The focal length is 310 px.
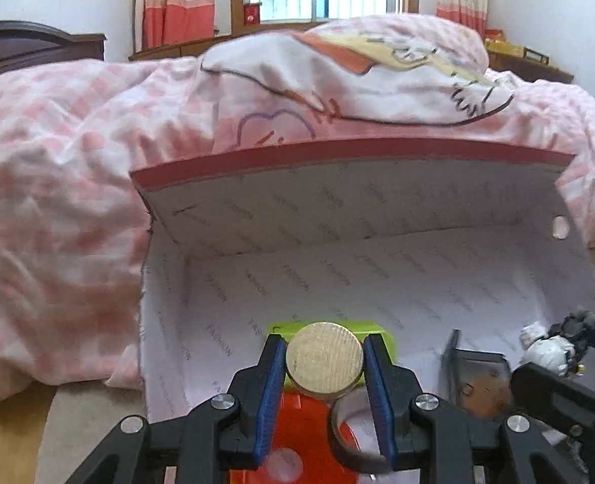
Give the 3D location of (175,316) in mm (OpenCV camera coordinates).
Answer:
(-75, 44, 175)

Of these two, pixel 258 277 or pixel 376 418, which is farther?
pixel 258 277

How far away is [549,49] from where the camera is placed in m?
1.427

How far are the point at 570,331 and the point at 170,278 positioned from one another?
227 millimetres

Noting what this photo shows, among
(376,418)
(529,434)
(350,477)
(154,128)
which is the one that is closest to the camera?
(529,434)

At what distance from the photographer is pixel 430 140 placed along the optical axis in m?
0.142

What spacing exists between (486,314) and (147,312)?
21.2 centimetres

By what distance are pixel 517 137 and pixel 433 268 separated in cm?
14.4

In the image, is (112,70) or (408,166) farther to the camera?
(112,70)

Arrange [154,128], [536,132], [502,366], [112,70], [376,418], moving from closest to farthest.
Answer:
[376,418] → [502,366] → [154,128] → [536,132] → [112,70]

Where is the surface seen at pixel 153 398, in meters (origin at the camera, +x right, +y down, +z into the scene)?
(-0.070, 0.072, 0.122)

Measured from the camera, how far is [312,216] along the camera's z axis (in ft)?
0.625

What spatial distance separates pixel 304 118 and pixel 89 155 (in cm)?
14.9

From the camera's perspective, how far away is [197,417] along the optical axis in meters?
0.070

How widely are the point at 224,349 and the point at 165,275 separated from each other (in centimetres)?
5.7

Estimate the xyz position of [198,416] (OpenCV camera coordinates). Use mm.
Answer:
(-28, 46, 71)

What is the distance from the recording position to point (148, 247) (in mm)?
153

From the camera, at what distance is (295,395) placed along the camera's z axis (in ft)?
0.491

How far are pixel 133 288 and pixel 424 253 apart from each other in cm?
20.0

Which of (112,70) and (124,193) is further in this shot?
(112,70)

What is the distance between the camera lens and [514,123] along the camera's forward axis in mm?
205

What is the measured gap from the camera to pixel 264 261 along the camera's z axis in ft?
0.680

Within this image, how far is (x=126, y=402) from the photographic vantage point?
0.586ft
